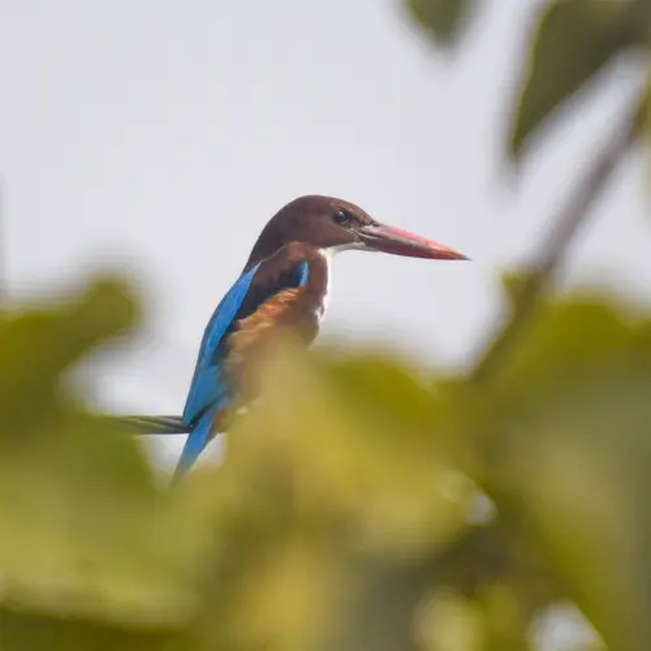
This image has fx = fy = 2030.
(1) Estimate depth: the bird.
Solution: About 107.7 cm
